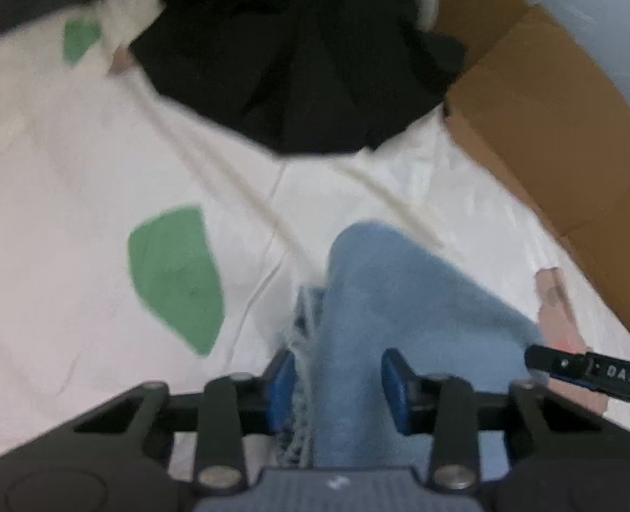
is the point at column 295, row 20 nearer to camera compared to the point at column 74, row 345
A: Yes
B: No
B

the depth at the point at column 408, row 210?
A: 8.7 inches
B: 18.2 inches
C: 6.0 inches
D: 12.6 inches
D

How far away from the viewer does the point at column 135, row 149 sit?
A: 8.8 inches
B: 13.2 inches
A

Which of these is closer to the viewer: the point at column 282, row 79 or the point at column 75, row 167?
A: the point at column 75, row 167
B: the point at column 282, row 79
A

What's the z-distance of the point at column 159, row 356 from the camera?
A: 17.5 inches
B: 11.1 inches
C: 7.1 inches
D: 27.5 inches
C

